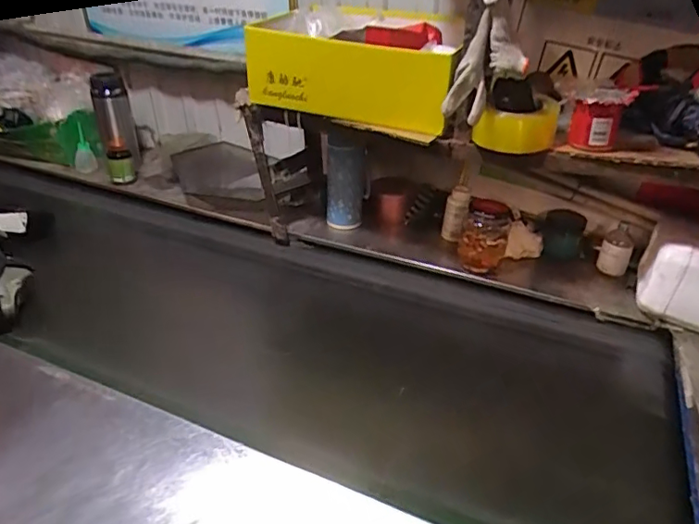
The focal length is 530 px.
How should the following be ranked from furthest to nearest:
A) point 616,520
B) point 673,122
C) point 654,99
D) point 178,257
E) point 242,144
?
1. point 242,144
2. point 178,257
3. point 654,99
4. point 673,122
5. point 616,520

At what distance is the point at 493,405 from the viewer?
2.349 ft

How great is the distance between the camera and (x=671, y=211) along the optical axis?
96.4 centimetres

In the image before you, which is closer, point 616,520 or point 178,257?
point 616,520

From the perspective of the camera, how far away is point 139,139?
1377mm

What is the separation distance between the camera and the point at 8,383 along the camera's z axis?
2.269 ft

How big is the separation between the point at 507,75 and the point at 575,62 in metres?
0.302

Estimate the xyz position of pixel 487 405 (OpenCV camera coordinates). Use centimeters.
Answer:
(18.7, 19.3, 71.8)

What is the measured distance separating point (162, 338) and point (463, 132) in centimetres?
72.3

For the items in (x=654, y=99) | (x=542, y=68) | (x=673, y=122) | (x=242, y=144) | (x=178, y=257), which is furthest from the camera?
(x=242, y=144)

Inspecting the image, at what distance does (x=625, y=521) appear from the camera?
0.579 meters

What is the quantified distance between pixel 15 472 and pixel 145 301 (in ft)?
1.850

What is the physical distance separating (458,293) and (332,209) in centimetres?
32.5

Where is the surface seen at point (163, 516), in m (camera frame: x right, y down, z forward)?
(-0.181, 0.247, 0.535)

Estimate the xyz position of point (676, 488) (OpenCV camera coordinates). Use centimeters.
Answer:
(37.4, 25.9, 60.1)

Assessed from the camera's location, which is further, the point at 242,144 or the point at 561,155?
the point at 242,144

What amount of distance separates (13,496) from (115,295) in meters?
0.611

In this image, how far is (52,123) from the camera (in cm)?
122.2

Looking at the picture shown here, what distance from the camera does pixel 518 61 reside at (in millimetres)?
672

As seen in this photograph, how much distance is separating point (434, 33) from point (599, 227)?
0.483 meters

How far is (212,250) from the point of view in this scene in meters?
1.049

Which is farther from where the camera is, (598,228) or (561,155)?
(598,228)

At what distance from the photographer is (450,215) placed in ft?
3.436
